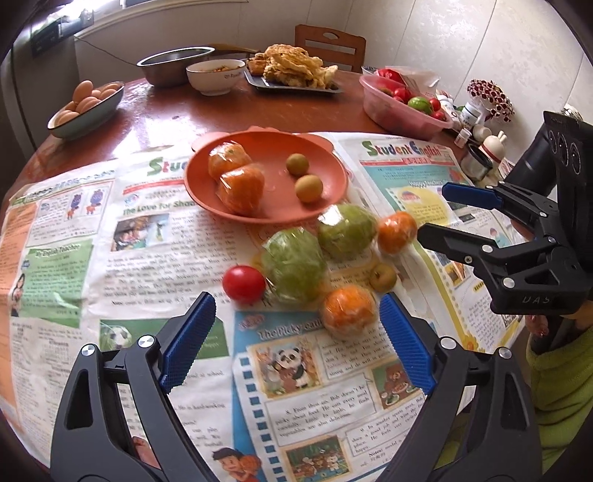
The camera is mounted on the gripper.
Relative to the camera, the orange plate sits at a depth of 24.9 cm.
A gripper closing on the red tomato at pixel (244, 283) needs an opening of about 2.9 cm.
